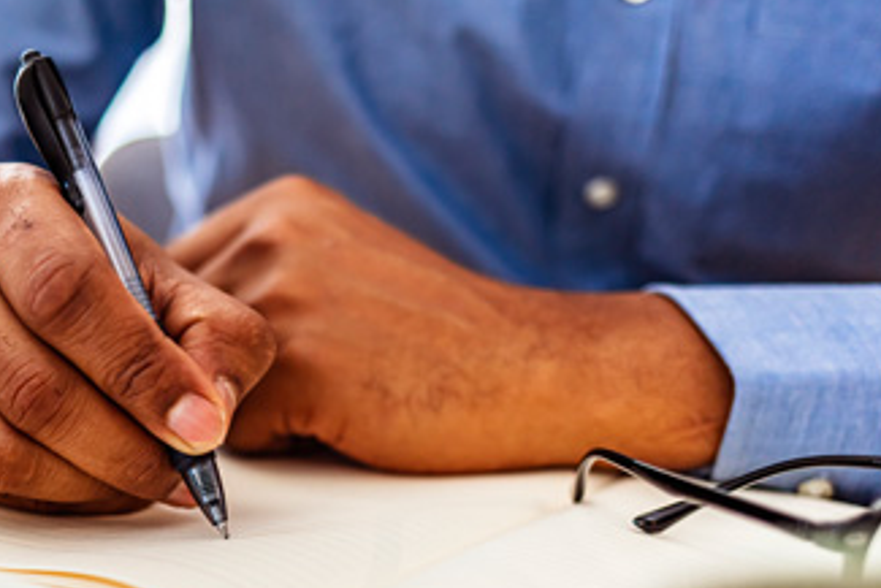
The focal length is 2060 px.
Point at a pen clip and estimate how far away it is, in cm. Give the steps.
Position in the image: (42, 120)
Edges: (28, 52), (79, 212)
Apparent span = sqrt((79 - 28)^2 + (212 - 52)^2) = 168 px
Actual span: about 4.2 cm
Depth = focal length * actual span / apparent span = 2060 * 4.2 / 168 = 51.5 cm
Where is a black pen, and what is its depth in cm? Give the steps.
Position in the image: (101, 220)
Edges: (25, 52), (226, 535)
Apparent span = sqrt((226 - 25)^2 + (535 - 52)^2) = 523 px
Actual span: about 13.0 cm
Depth = focal length * actual span / apparent span = 2060 * 13.0 / 523 = 51.2 cm
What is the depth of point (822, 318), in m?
0.57
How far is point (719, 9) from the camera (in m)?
0.69
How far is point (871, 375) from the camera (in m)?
0.56
